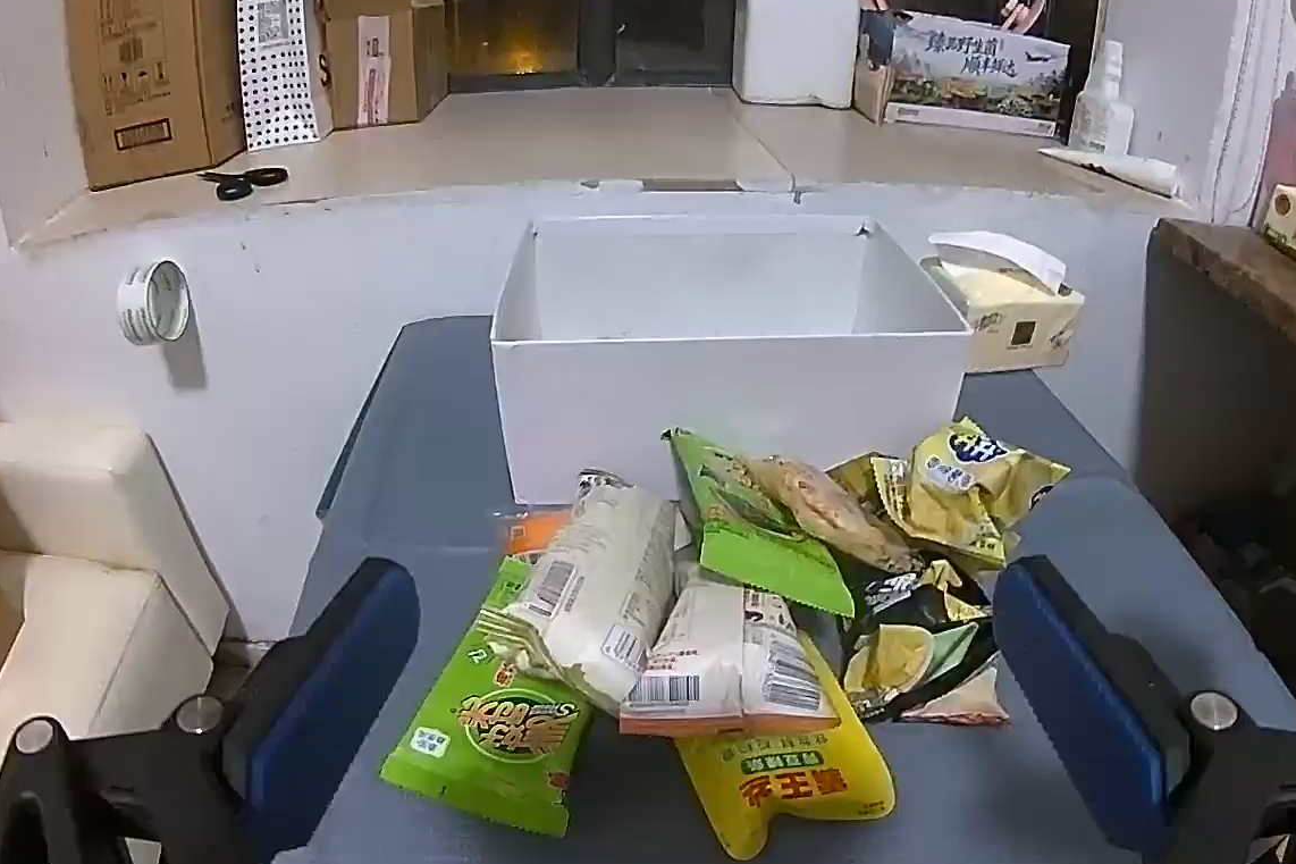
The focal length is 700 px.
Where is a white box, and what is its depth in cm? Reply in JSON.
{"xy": [739, 365], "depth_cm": 39.4}
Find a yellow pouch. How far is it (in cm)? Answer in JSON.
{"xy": [809, 774], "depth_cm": 26.1}
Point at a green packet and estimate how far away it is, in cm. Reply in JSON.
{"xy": [494, 738], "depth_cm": 25.2}
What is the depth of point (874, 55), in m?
0.90
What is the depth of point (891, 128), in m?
0.88
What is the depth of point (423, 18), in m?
0.81
